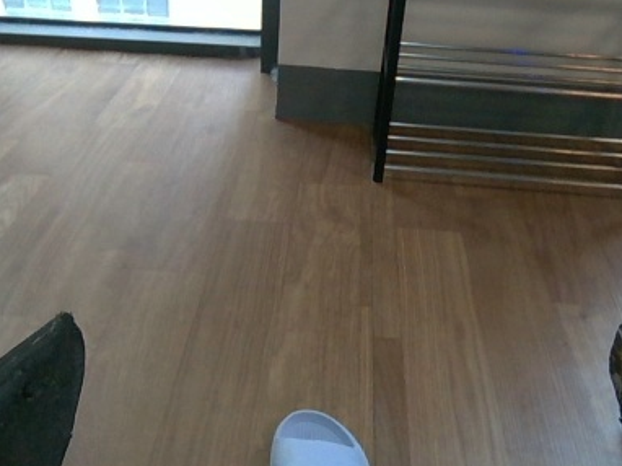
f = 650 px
shallower of the spot at [186, 336] and the spot at [91, 25]: spot at [186, 336]
3D dist the spot at [186, 336] to the spot at [604, 183] (inches): 29.1
camera-to-spot at [604, 183] distance (inches): 43.2
